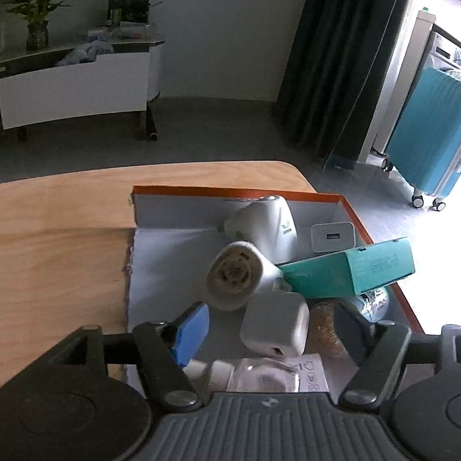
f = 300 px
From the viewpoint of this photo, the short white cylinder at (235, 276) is 21.9 cm away.
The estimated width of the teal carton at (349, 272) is 3.0 cm.
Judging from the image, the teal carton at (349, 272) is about 9.6 cm long.
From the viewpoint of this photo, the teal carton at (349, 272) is 18.7 cm away.
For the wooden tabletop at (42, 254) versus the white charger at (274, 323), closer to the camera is the white charger.
